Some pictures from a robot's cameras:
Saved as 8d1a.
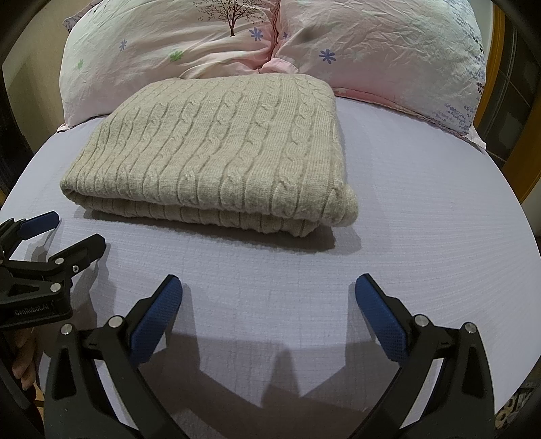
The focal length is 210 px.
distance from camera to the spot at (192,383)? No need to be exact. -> 10 centimeters
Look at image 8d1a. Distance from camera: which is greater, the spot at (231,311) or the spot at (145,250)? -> The spot at (145,250)
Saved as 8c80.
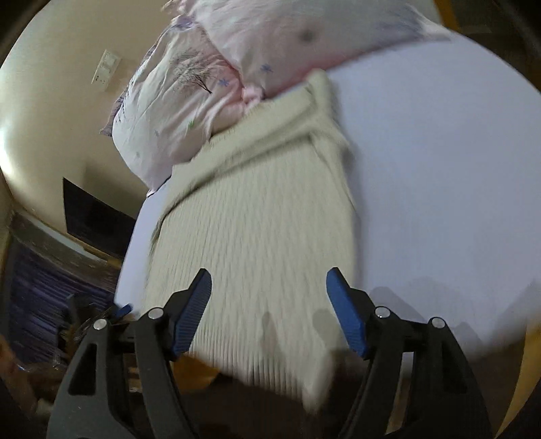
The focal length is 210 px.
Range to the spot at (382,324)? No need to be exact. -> 7 centimeters
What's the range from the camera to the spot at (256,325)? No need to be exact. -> 21 centimeters
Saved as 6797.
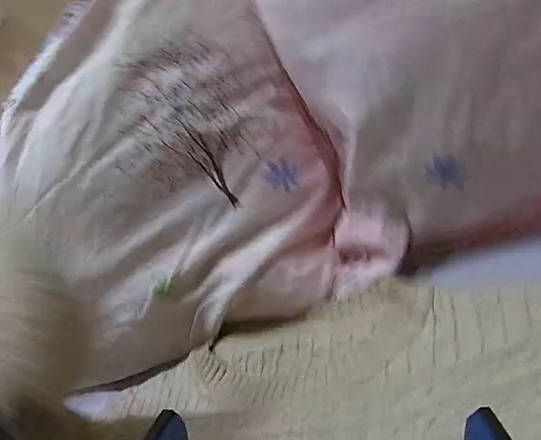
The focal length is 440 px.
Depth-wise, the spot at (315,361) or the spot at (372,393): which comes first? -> The spot at (372,393)
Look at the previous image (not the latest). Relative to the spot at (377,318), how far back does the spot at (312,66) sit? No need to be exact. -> 25 centimeters
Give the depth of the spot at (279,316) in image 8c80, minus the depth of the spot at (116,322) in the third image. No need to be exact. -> -14 centimeters
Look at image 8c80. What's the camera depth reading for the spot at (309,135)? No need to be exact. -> 27 centimeters
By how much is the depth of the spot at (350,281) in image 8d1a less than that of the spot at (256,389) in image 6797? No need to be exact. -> 14 centimeters
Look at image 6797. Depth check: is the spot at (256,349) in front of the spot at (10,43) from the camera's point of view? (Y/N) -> Y
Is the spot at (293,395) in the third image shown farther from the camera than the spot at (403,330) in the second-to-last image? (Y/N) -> Y
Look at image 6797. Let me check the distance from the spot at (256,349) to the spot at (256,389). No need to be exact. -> 4 centimeters
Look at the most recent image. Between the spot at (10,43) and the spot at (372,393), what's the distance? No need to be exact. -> 65 centimeters
